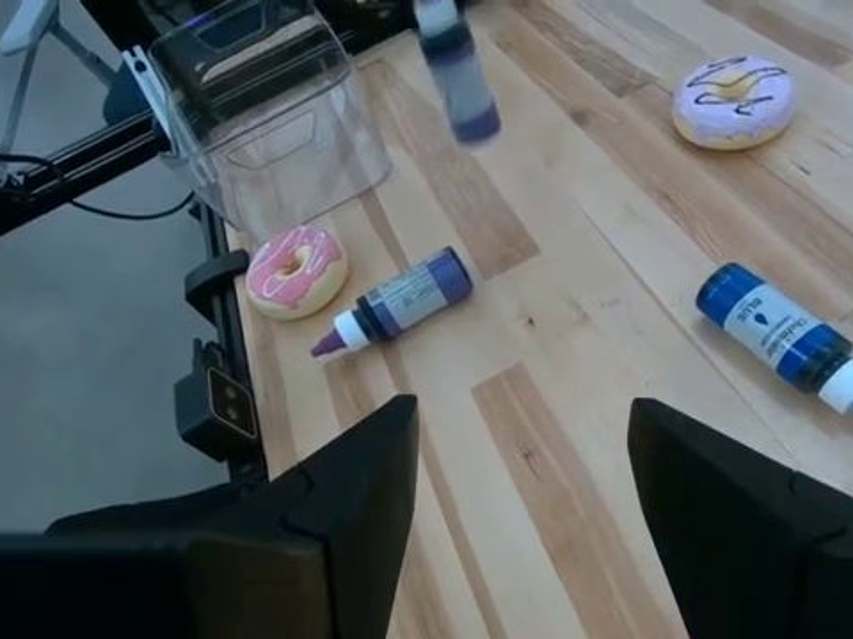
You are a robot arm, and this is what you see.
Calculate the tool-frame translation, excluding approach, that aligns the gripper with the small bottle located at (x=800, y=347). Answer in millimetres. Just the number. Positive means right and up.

(156, -57)

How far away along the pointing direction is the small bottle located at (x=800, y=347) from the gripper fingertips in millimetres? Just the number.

171

